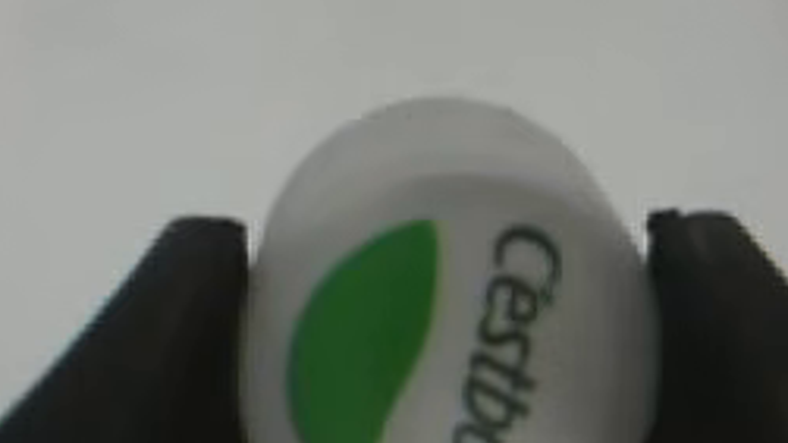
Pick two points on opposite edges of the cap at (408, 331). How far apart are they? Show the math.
Physical size ≈ 2.9 cm
Edge pixels: (244, 313), (653, 359)
Apparent size = √((653 - 244)² + (359 - 313)²) = 412 px
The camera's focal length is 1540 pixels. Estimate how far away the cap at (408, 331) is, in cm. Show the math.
Depth = focal length × physical size / apparent size = 1540 × 2.9 / 412 = 10.8 cm
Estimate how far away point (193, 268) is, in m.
0.11
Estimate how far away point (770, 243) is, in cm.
16.6
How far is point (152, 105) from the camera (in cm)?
16.9
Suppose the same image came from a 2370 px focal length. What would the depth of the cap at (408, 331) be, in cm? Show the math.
Depth = focal length × physical size / apparent size = 2370 × 2.9 / 412 = 16.7 cm
